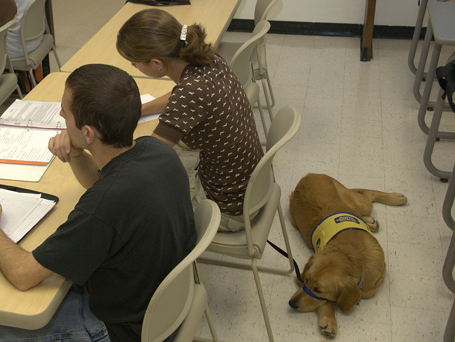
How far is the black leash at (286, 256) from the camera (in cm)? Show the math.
Edge pixels: (267, 239), (303, 282)
Real span ≈ 25.6 cm
Apparent span = √((303 − 267)² + (282 − 239)²) = 56 px
Focal length ≈ 430 px
Distance = focal length × real span ÷ apparent span = 430 × 25.6 ÷ 56 = 196.6 cm
